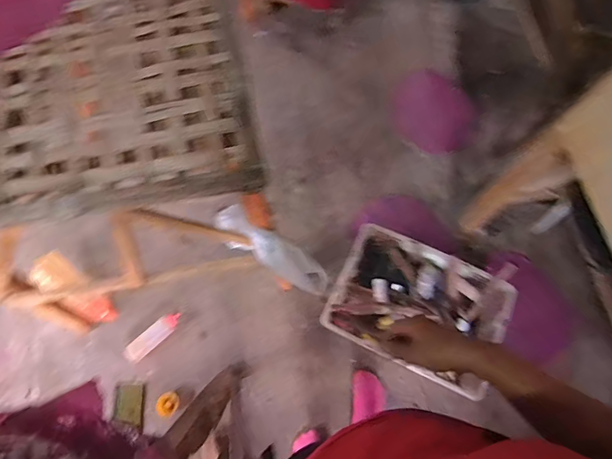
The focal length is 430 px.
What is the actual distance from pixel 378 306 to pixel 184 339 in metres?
0.636

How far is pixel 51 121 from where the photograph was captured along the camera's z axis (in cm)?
53.2

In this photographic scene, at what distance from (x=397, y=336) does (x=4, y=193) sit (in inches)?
20.43

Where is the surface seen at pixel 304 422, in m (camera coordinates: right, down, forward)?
(-0.006, 0.602, 1.326)

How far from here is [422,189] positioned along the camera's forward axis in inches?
59.86

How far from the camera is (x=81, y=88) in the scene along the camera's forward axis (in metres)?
0.541

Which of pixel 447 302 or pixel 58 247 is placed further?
pixel 58 247

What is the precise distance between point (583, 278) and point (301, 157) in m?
1.029

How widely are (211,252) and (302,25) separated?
100.3cm

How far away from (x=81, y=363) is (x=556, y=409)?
1.363 m

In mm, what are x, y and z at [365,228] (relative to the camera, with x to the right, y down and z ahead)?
(182, -2, 1332)

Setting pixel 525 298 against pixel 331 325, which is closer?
pixel 331 325

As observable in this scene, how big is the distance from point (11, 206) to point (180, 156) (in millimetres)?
217

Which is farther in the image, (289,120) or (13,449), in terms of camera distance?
(289,120)

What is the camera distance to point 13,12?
22.36 inches

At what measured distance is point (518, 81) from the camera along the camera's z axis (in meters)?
1.313

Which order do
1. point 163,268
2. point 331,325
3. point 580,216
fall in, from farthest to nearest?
point 163,268 > point 331,325 > point 580,216

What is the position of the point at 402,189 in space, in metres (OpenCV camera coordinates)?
(0.344, -0.141, 1.538)

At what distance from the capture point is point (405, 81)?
154.4cm

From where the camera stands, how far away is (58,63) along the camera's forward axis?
55.4cm

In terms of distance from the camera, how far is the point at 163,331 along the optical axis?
1373 mm

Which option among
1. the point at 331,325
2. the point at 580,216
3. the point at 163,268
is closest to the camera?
the point at 580,216

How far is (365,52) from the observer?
1.676 metres
